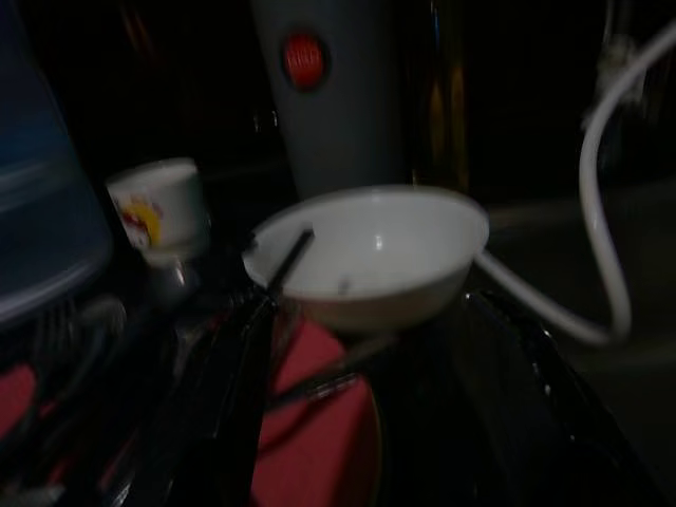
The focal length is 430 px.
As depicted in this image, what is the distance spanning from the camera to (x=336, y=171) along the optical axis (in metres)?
0.423

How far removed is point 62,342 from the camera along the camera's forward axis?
26.0 centimetres

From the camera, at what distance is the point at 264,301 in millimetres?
97

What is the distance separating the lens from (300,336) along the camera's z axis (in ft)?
0.798

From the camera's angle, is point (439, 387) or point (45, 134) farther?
point (45, 134)

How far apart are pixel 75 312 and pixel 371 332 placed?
0.198 m

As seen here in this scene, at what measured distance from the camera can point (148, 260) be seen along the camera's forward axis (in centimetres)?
43.7

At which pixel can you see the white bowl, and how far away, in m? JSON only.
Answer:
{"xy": [370, 254], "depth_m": 0.350}

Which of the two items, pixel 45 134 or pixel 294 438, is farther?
pixel 45 134

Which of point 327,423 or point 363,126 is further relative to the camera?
point 363,126

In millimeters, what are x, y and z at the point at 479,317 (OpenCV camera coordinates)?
(32, 16, 100)

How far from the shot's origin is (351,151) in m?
0.413

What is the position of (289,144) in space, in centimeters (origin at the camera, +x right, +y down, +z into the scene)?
(-4.9, -10.2, 43.3)

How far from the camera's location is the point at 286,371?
223 mm

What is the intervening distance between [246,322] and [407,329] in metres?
0.202

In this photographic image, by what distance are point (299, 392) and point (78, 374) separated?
0.386 feet

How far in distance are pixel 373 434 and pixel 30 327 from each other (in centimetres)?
34.3

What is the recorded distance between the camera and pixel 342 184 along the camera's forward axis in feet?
1.409
